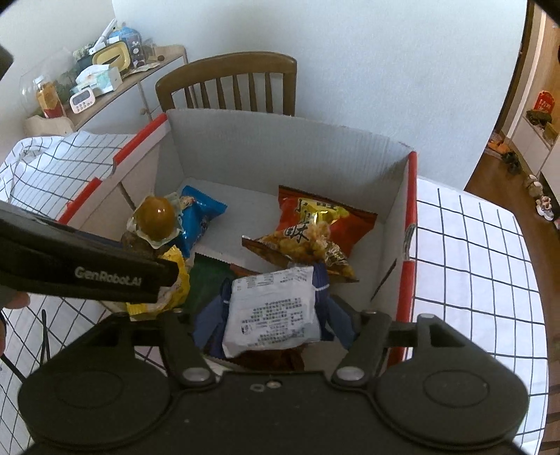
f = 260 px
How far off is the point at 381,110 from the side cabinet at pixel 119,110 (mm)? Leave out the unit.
921

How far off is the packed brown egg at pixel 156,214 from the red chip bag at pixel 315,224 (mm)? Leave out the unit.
145

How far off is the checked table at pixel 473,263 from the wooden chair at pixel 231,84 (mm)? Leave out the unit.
844

